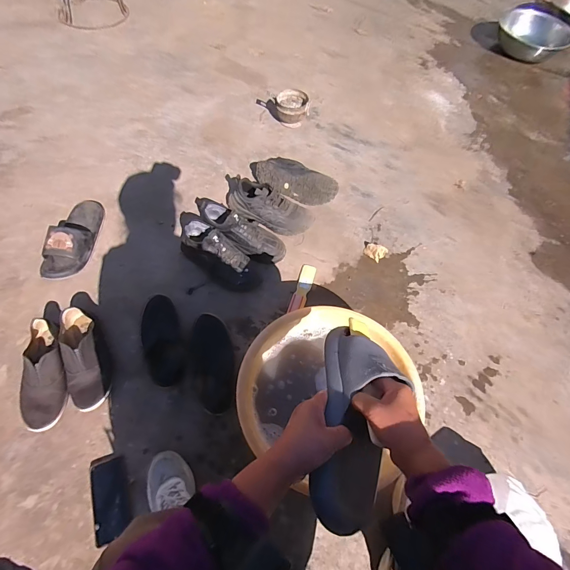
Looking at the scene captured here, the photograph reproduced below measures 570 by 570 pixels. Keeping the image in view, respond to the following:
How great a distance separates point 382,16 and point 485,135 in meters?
1.17

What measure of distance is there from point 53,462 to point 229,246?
2.241ft

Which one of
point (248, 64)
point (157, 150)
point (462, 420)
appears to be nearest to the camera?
point (462, 420)

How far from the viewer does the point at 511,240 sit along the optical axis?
1.22m

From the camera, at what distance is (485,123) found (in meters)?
1.63

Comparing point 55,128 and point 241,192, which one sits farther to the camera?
point 55,128

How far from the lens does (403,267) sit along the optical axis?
1118 mm

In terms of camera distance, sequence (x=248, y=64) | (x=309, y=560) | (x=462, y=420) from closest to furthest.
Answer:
(x=309, y=560), (x=462, y=420), (x=248, y=64)

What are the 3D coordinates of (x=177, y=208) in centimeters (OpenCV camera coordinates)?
(-37.9, -26.9, 118.3)

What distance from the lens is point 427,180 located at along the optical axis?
1355mm

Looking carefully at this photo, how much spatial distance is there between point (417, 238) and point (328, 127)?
0.70m

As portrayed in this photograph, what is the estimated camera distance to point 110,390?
0.85m

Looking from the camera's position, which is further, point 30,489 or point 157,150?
point 157,150

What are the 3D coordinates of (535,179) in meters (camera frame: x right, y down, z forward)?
(1.061, -0.448, 1.427)

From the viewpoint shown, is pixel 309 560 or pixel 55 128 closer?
pixel 309 560

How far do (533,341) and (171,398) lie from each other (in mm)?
1056

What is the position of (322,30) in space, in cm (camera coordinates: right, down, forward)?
(21.5, -145.4, 192.2)

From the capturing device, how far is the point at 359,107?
1607 millimetres

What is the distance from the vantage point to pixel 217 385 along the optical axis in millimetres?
891

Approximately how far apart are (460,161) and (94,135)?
4.981 ft

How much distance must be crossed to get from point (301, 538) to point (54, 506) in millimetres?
550

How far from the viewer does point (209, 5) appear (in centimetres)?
197.3

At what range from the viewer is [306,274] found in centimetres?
107.5
